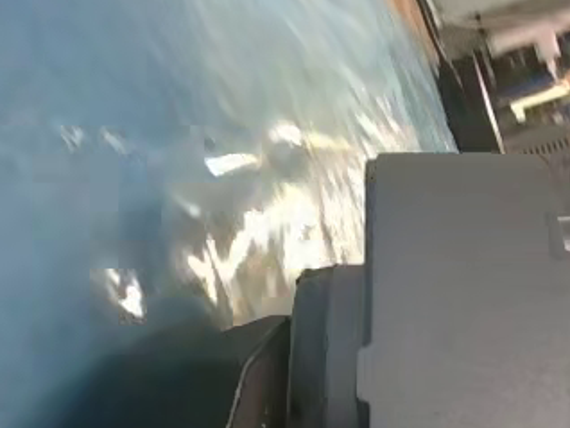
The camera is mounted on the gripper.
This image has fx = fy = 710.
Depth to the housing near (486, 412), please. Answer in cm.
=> Approximately 7.5 cm.
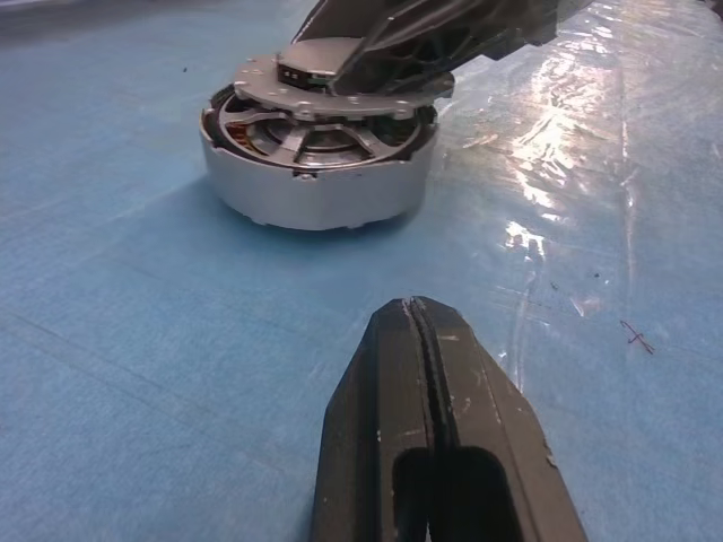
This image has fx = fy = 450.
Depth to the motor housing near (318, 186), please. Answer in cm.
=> Approximately 14.9 cm.
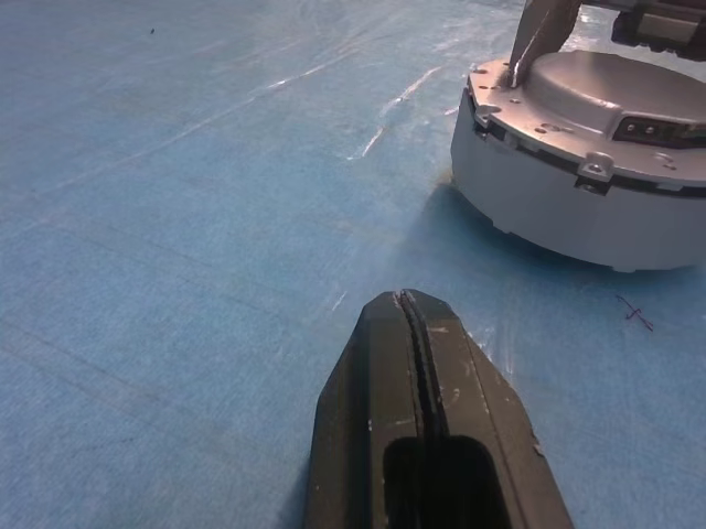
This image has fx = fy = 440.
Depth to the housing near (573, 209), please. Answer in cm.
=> Approximately 11.7 cm.
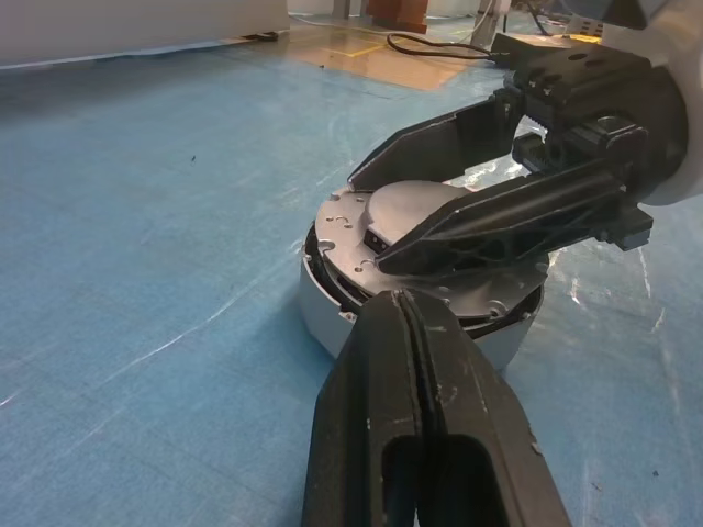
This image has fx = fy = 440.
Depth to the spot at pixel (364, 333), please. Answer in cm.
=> Approximately 7.6 cm.
